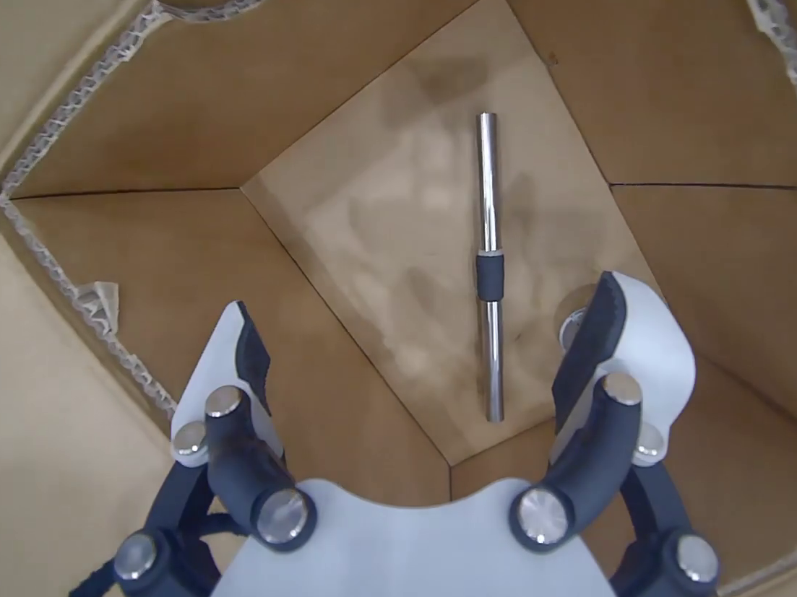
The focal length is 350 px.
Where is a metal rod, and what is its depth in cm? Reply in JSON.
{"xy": [488, 184], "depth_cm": 23.2}
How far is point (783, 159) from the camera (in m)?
0.103
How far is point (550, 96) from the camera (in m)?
0.231
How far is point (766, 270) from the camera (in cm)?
14.0
